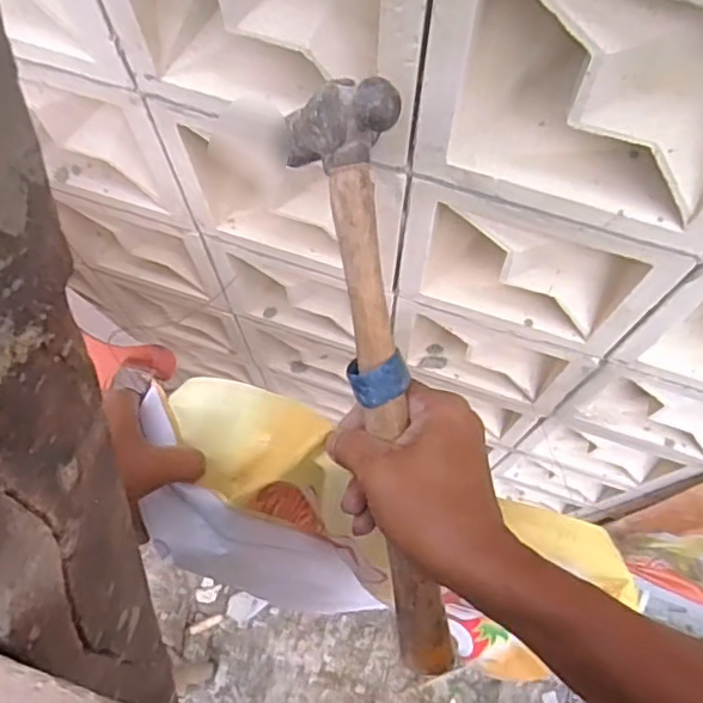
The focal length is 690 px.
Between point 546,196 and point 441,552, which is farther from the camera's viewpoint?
point 546,196

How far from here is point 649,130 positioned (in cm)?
37.3

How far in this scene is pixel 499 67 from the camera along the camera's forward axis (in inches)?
15.75

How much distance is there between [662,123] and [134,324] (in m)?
0.829

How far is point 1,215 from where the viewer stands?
13.6 centimetres

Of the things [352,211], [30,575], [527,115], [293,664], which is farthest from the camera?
[293,664]

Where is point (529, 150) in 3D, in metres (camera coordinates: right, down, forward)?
(0.114, -0.129, 0.442)

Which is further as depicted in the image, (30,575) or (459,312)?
(459,312)

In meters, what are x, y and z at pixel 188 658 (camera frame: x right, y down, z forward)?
(-0.509, 0.957, 2.152)

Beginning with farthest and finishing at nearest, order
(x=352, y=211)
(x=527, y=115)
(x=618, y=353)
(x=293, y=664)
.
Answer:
1. (x=293, y=664)
2. (x=618, y=353)
3. (x=527, y=115)
4. (x=352, y=211)

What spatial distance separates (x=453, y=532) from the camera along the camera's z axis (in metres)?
0.351

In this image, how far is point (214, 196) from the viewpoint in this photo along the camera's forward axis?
610 millimetres

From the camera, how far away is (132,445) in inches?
16.64

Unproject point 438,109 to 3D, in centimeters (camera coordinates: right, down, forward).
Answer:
(5.1, -14.2, 40.6)

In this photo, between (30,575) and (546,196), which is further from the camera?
(546,196)

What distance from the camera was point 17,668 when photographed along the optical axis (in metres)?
0.184

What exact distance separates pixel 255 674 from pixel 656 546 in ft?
4.723

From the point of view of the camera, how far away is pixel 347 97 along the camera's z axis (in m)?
0.354

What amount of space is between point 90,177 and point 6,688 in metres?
0.576

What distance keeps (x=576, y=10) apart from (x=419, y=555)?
0.272 meters

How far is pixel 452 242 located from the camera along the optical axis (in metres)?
0.595

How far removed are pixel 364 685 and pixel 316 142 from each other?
202.6 centimetres

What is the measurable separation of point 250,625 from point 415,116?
205.0cm
